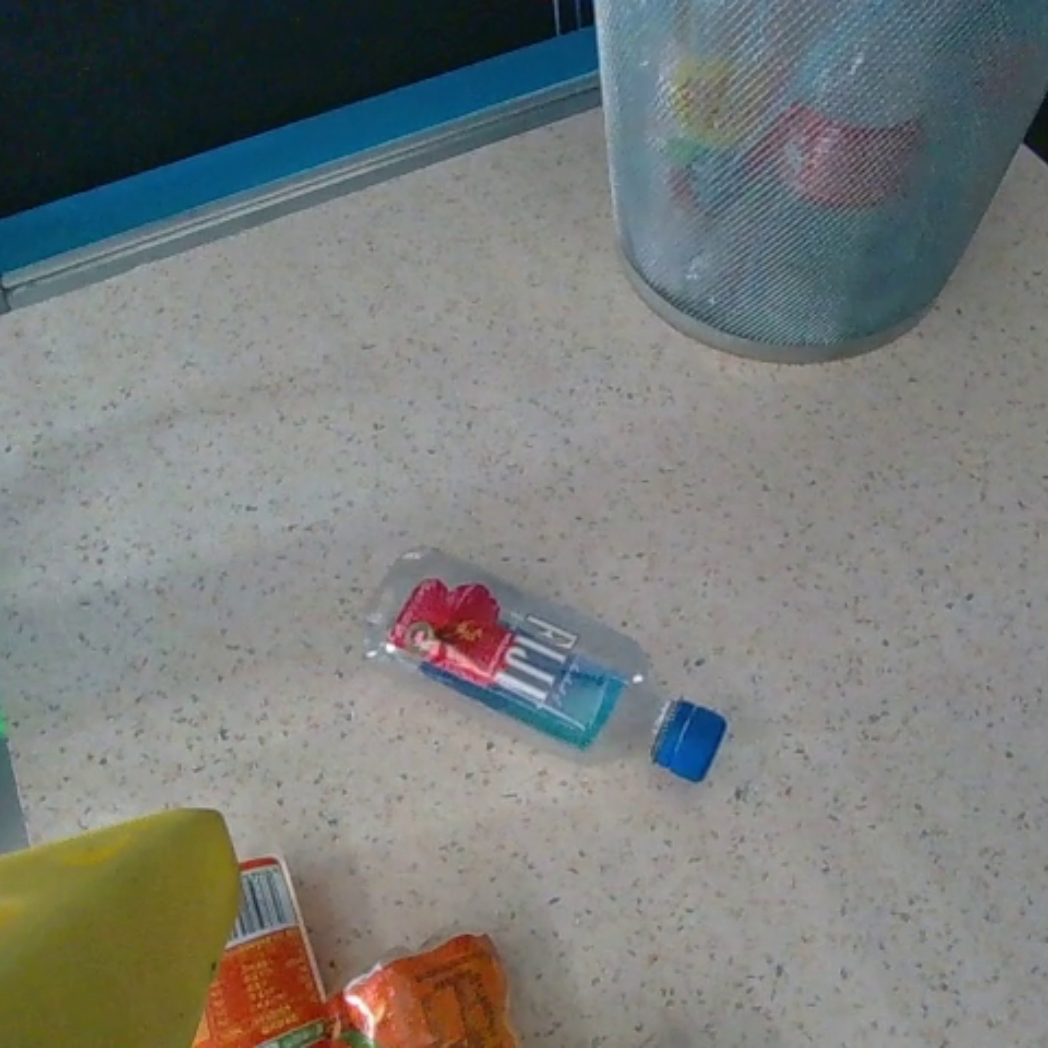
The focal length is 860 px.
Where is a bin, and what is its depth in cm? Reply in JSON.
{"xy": [811, 151], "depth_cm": 37.3}
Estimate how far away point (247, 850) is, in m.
0.37
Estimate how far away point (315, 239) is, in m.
0.54
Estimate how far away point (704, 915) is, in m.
0.36
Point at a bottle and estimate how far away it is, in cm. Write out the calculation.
Pixel: (540, 664)
Edge pixels: (380, 590), (714, 751)
Apparent size = √((714 − 380)² + (751 − 590)²) = 371 px
Actual size ≈ 16.1 cm
Distance from the camera = focal length × actual size / apparent size = 860 × 16.1 / 371 = 37.3 cm
